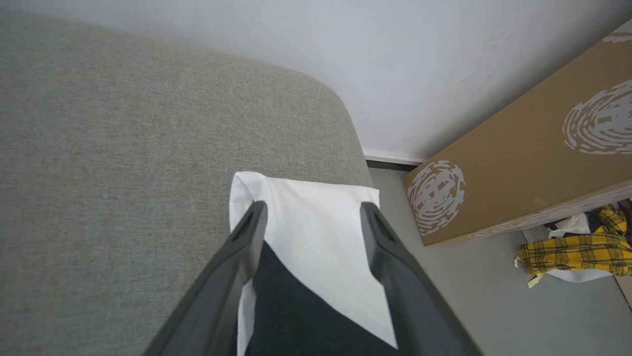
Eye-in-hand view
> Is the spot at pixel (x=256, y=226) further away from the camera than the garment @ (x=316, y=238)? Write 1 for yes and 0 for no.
0
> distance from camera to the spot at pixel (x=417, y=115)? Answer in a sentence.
The spot at pixel (x=417, y=115) is at a depth of 61.6 centimetres.
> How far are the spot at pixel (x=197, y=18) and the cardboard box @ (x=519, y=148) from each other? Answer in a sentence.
A string stretched from the spot at pixel (x=197, y=18) to the cardboard box @ (x=519, y=148) would measure 67.1 centimetres.
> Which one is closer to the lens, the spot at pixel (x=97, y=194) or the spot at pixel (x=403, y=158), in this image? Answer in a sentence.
Between the spot at pixel (x=97, y=194) and the spot at pixel (x=403, y=158), the one closer to the camera is the spot at pixel (x=97, y=194).
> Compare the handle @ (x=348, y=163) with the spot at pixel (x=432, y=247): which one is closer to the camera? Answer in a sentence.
I don't see any handle in this image.
